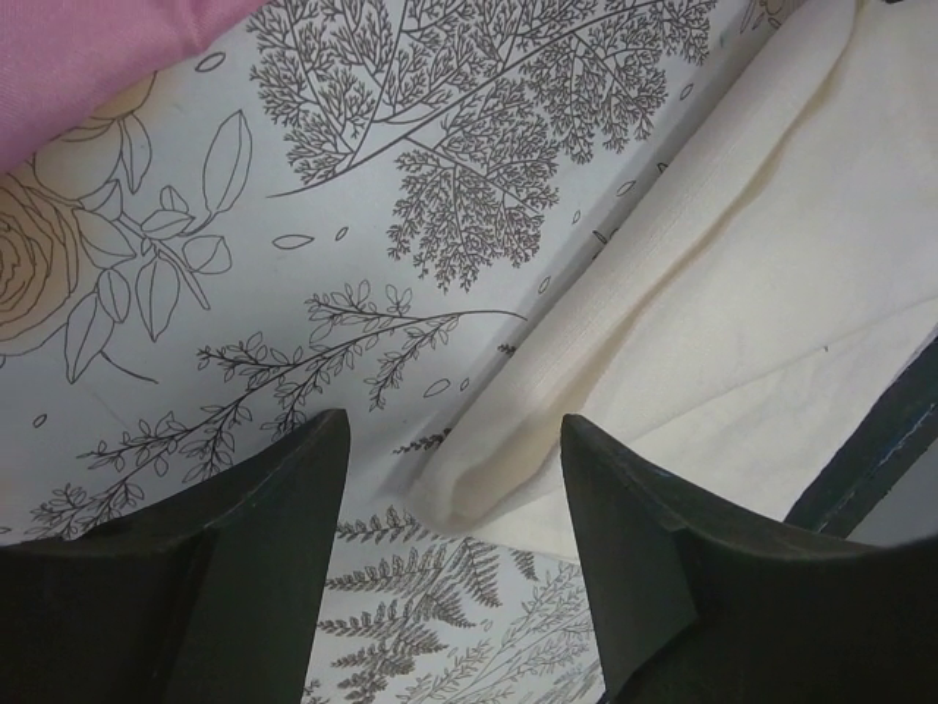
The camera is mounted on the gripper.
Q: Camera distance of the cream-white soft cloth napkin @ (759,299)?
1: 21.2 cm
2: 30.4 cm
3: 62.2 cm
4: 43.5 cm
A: 1: 21.2 cm
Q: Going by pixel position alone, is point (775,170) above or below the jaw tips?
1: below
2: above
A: 2: above
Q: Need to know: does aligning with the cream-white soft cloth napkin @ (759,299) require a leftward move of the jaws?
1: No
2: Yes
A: 1: No
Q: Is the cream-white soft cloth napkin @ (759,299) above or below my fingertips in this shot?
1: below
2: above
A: 2: above
